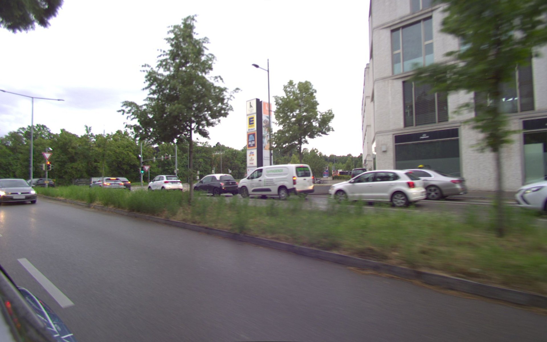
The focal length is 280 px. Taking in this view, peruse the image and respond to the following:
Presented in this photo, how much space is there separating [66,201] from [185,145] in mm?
10832

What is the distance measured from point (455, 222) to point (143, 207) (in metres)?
9.39

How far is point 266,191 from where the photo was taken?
15.2 meters

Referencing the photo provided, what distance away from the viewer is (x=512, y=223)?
177 inches

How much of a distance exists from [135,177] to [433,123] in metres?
68.0

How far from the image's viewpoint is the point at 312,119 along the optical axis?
1763 centimetres

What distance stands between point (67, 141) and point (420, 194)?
71.3 meters

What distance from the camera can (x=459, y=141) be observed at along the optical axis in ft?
59.3

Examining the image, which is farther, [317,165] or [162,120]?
[317,165]

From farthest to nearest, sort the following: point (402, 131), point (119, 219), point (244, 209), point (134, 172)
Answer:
point (134, 172) > point (402, 131) > point (119, 219) > point (244, 209)

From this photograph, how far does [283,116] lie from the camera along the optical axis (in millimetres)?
17623

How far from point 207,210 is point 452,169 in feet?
54.3

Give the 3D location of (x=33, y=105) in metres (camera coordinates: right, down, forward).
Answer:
(-28.89, -7.75, 34.84)

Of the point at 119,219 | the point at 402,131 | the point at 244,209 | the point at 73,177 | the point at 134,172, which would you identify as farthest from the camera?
the point at 134,172

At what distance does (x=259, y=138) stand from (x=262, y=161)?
2.57 meters

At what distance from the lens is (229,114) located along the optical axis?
34.0ft

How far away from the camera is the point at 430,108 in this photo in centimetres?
1941

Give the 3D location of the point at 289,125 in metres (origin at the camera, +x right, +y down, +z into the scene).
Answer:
(1.38, -2.94, 19.48)

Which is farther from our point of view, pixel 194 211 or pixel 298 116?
pixel 298 116

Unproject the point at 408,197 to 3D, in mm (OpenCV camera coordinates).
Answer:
(5169, 987, 10572)

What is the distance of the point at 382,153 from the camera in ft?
69.7

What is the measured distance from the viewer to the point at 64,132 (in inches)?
2549

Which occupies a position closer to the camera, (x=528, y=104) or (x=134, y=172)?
(x=528, y=104)
